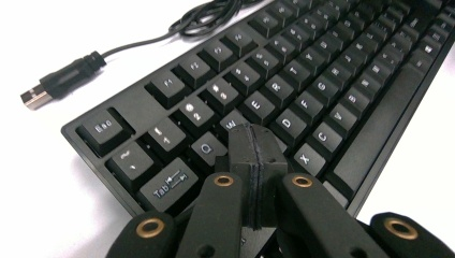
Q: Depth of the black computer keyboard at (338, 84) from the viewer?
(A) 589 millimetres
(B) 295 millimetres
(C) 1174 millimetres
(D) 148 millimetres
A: (D) 148 millimetres
